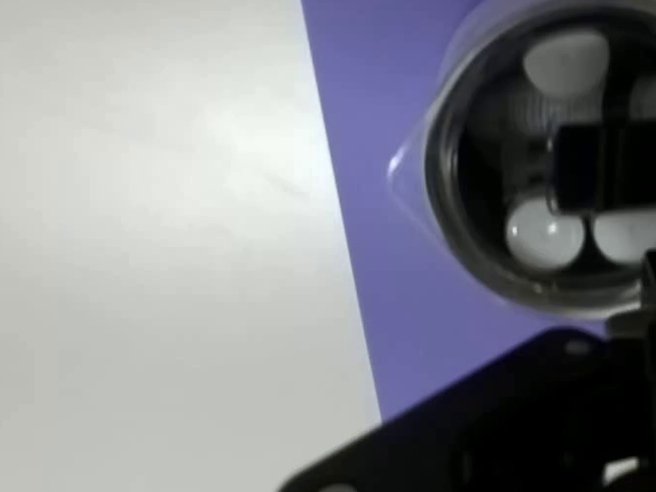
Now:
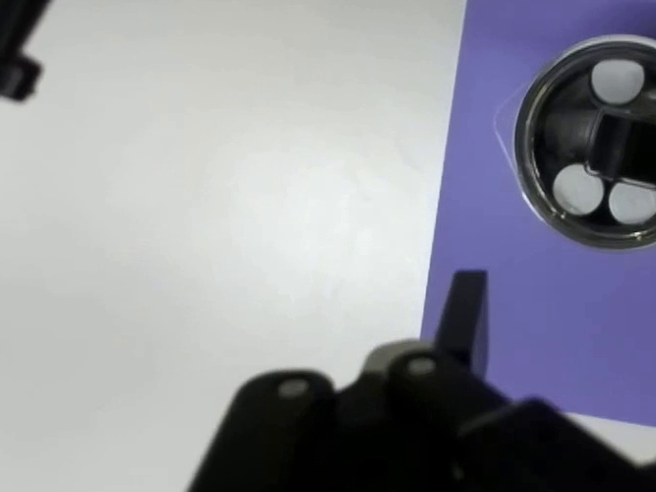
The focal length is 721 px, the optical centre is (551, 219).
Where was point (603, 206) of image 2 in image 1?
[588, 246]
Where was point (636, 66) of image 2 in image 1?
[593, 39]
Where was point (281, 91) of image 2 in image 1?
[74, 141]
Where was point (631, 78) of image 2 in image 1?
[589, 57]
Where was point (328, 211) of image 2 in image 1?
[205, 280]
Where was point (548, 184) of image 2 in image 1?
[496, 239]
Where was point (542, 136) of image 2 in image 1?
[474, 177]
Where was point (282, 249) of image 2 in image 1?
[164, 341]
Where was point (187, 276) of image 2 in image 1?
[52, 405]
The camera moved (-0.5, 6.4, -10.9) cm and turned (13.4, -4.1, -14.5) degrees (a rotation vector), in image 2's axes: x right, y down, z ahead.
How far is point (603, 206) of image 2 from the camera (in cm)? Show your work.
In image 1: (588, 246)
Lens distortion: small
With the camera's turn undone = (588, 246) rotated by (-13.4, 4.1, 14.5) degrees = (612, 434)
Parallax in y = 434 - 206 = 228 px
Pixels from centre = 434 - 219 = 215 px
Depth = (focal length * move down - pixels from centre * move ahead) / parallax = (721 * 6.4 - 215 * (-10.9)) / 228 = (4614.4 - (-2343.5)) / 228 = 6957.9 / 228 = 30.5 cm
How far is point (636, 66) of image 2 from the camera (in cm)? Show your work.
In image 1: (593, 39)
Lens distortion: small
With the camera's turn undone = (593, 39) rotated by (-13.4, 4.1, 14.5) degrees = (665, 231)
Parallax in y = 231 - 66 = 165 px
Pixels from centre = 231 - 219 = 12 px
Depth = (focal length * move down - pixels from centre * move ahead) / parallax = (721 * 6.4 - 12 * (-10.9)) / 165 = (4614.4 - (-130.8)) / 165 = 4745.2 / 165 = 28.8 cm
